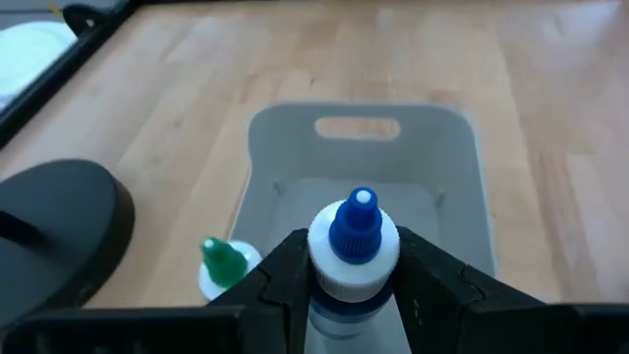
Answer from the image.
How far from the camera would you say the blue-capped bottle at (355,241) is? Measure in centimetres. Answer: 8.0
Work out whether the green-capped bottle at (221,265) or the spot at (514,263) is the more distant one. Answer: spot at (514,263)
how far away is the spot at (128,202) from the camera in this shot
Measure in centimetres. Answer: 26.8
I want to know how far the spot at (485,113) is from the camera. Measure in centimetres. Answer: 28.7
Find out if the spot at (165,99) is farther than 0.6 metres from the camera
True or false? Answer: False
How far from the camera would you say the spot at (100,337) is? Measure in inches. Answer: 1.4
